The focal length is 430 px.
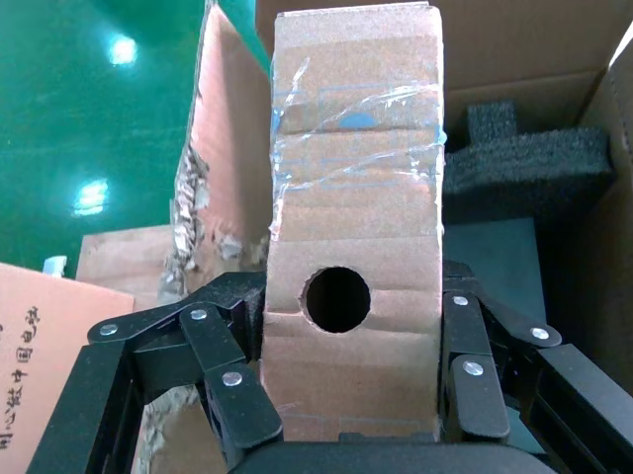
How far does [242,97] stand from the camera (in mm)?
330

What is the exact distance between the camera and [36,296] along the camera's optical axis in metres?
0.895

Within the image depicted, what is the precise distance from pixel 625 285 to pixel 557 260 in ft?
0.453

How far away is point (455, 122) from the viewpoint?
1.382 feet

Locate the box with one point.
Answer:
(352, 197)

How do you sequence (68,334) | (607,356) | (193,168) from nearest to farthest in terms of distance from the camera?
(193,168) < (607,356) < (68,334)

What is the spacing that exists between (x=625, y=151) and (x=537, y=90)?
9.5 cm

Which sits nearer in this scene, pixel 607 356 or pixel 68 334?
pixel 607 356

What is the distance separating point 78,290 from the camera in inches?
38.72

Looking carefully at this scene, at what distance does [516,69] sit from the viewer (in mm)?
360

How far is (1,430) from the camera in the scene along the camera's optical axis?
808 millimetres

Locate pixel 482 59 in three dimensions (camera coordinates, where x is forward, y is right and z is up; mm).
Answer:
(356, 140, 150)

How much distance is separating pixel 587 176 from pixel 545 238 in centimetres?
14.6

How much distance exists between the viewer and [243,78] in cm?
33.4

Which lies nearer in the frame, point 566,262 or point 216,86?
point 216,86

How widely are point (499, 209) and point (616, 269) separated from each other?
112 mm

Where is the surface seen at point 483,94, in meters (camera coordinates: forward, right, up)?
(0.389, 0.154, 0.132)

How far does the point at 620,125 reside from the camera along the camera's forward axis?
32.9cm
